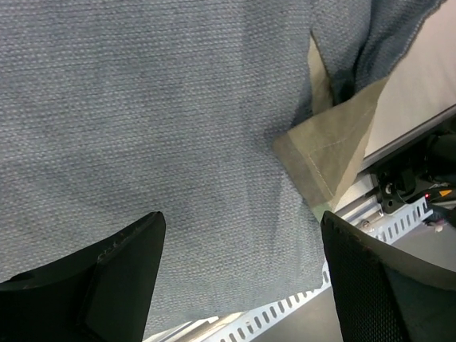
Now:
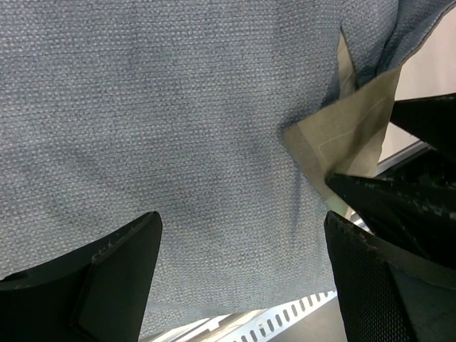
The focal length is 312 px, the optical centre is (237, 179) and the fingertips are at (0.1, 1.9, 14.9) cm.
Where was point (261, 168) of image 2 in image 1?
[235, 176]
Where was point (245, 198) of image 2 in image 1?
[220, 205]
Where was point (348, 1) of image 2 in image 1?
[318, 6]
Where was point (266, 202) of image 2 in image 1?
[242, 208]
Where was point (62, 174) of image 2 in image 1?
[33, 192]
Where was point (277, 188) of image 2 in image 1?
[253, 195]
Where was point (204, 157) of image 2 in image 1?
[177, 167]
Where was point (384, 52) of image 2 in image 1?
[362, 56]
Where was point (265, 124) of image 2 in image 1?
[237, 133]
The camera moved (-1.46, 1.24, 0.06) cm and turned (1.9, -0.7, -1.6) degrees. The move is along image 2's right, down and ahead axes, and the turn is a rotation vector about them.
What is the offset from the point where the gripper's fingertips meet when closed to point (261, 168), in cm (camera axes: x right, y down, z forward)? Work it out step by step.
In image 1: (235, 176)
Lens distortion: small
Without the rotation = (235, 176) rotated by (-1.9, 0.7, 1.6) degrees = (239, 186)
Shift in x = 239 − 261 = -22 px
Pixels from centre = 239 − 237 = 2 px
Depth = (focal length × move right − pixels from centre × move ahead) ÷ shift = (312 × (-1.46) − 2 × 0.06) ÷ (-22) = (-455.52 − 0.12) ÷ (-22) = -455.64 ÷ (-22) = 20.7 cm
Right of the camera = (x − centre x) × depth ÷ focal length = (261 − 237) × 20.7 ÷ 312 = 1.6 cm
Down from the camera = (y − centre y) × depth ÷ focal length = (168 − 179) × 20.7 ÷ 312 = -0.7 cm
From the fingertips = (right, down, depth) − fingertips = (1.6, -0.7, 20.7) − (0.1, 1.9, 14.9) = (1.5, -2.6, 5.8) cm
Between the fingers? no
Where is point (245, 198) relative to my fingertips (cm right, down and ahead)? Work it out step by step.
In image 1: (220, 205)
Lens distortion: small
Without the rotation = (220, 205) rotated by (-1.9, 0.7, 1.6) degrees = (223, 215)
Shift in x = 223 − 245 = -22 px
Pixels from centre = 223 − 237 = -14 px
Depth = (focal length × move right − pixels from centre × move ahead) ÷ shift = (312 × (-1.46) − (-14) × 0.06) ÷ (-22) = (-455.52 − (-0.84)) ÷ (-22) = -454.68 ÷ (-22) = 20.7 cm
Right of the camera = (x − centre x) × depth ÷ focal length = (245 − 237) × 20.7 ÷ 312 = 0.5 cm
Down from the camera = (y − centre y) × depth ÷ focal length = (198 − 179) × 20.7 ÷ 312 = 1.3 cm
From the fingertips = (right, down, depth) − fingertips = (0.5, 1.3, 20.7) − (0.1, 1.9, 14.9) = (0.4, -0.6, 5.8) cm
Between the fingers? no
